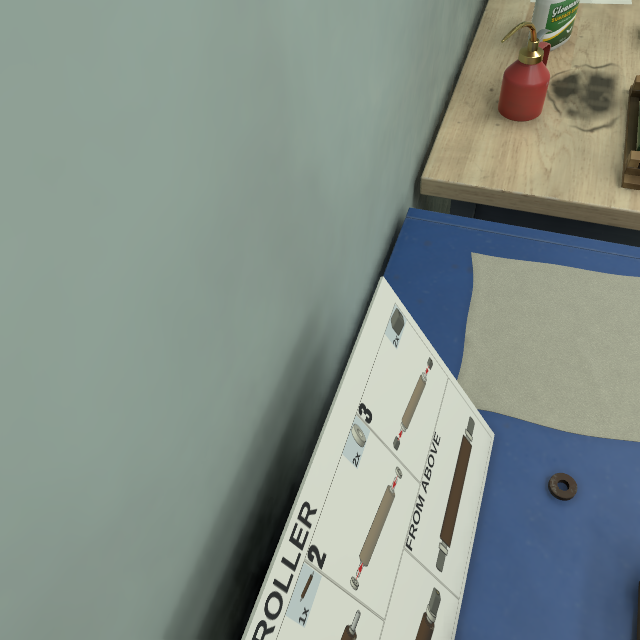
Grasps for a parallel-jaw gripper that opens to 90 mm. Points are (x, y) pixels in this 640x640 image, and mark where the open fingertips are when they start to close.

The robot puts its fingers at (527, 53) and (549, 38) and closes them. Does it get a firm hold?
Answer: No

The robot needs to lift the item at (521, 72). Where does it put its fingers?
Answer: [[522, 40], [554, 51]]

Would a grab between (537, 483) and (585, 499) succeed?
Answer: Yes

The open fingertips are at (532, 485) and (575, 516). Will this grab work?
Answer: No

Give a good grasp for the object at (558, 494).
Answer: [[539, 474], [584, 502]]

